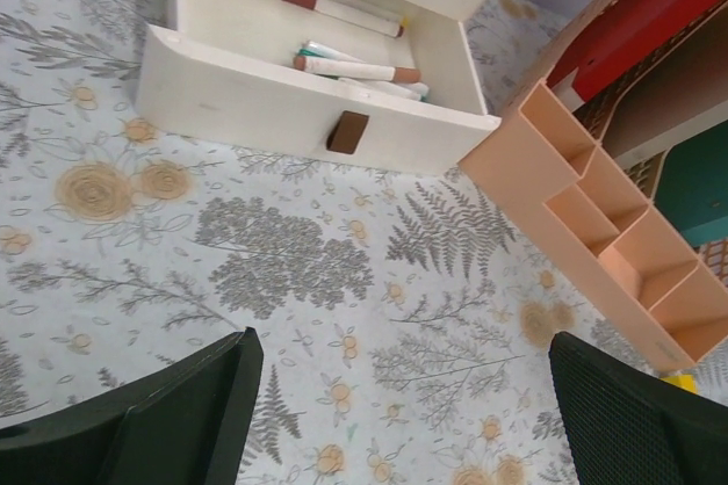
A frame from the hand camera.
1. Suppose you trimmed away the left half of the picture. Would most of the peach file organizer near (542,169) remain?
yes
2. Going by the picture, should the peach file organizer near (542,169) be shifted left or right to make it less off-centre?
left
